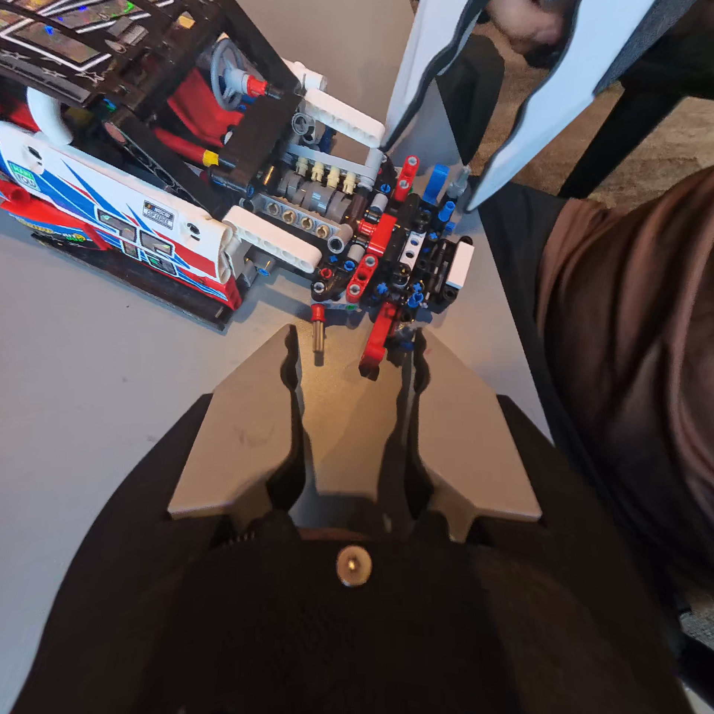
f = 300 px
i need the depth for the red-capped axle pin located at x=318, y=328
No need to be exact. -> 142mm
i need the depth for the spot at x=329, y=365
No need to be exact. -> 152mm
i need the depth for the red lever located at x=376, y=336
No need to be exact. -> 142mm
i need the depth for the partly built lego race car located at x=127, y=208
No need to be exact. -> 113mm
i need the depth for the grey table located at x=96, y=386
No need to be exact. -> 136mm
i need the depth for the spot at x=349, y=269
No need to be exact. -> 138mm
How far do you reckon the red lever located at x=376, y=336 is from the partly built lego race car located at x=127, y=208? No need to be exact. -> 111mm
